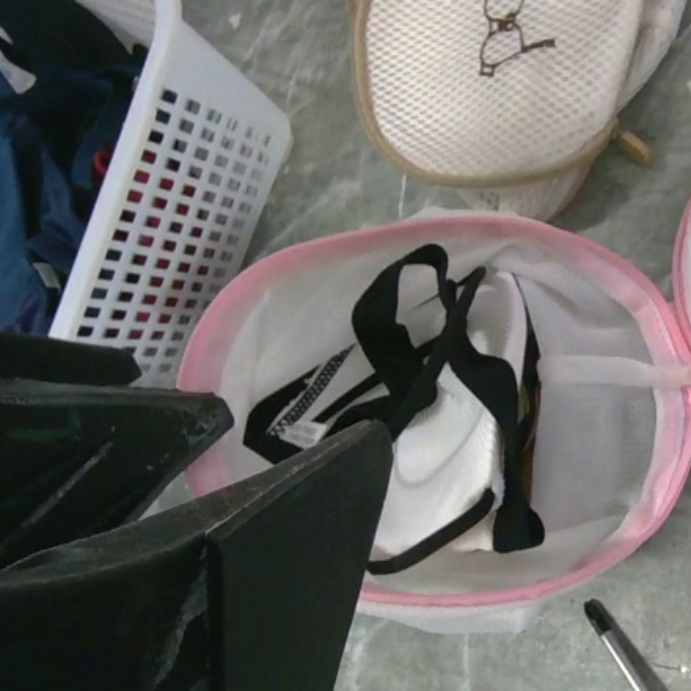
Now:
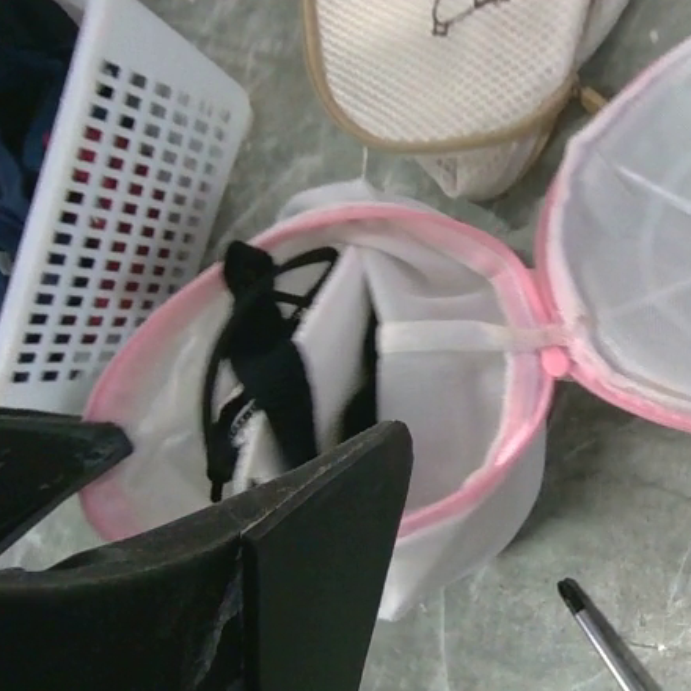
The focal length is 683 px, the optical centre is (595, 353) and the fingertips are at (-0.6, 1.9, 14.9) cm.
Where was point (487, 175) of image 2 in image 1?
[528, 209]
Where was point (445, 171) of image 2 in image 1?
[487, 204]
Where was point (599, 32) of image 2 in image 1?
[639, 79]
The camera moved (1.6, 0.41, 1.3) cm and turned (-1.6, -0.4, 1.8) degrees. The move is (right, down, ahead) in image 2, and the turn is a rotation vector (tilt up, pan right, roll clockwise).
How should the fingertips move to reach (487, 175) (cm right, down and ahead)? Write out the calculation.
Match in image 1: (528, 209)
Lens distortion: small
Corrected for the turn = (528, 209) rotated by (1.6, 0.4, -1.8) degrees = (528, 191)
Shift in x = 528 − 487 = 41 px
Pixels from centre = 528 − 595 = -67 px
Depth = (focal length × move right − pixels from centre × move ahead) / shift = (683 × 1.6 − (-67) × 1.3) / 41 = (1092.8 − (-87.1)) / 41 = 1179.9 / 41 = 28.8 cm
Right of the camera = (x − centre x) × depth / focal length = (487 − 595) × 28.8 / 683 = -4.6 cm
Down from the camera = (y − centre y) × depth / focal length = (175 − 353) × 28.8 / 683 = -7.5 cm
Offset = (right, down, depth) − fingertips = (-4.6, -7.5, 28.8) − (-0.6, 1.9, 14.9) = (-4.0, -9.4, 13.9) cm
Between the fingers? no
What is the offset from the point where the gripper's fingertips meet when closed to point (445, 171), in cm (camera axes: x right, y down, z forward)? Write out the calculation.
Match in image 1: (487, 204)
Lens distortion: small
Corrected for the turn = (487, 204) rotated by (1.6, 0.4, -1.8) degrees = (486, 187)
Shift in x = 486 − 445 = 41 px
Pixels from centre = 486 − 595 = -109 px
Depth = (focal length × move right − pixels from centre × move ahead) / shift = (683 × 1.6 − (-109) × 1.3) / 41 = (1092.8 − (-141.7)) / 41 = 1234.5 / 41 = 30.1 cm
Right of the camera = (x − centre x) × depth / focal length = (445 − 595) × 30.1 / 683 = -6.6 cm
Down from the camera = (y − centre y) × depth / focal length = (171 − 353) × 30.1 / 683 = -8.0 cm
Offset = (right, down, depth) − fingertips = (-6.6, -8.0, 30.1) − (-0.6, 1.9, 14.9) = (-6.0, -9.9, 15.2) cm
Between the fingers? no
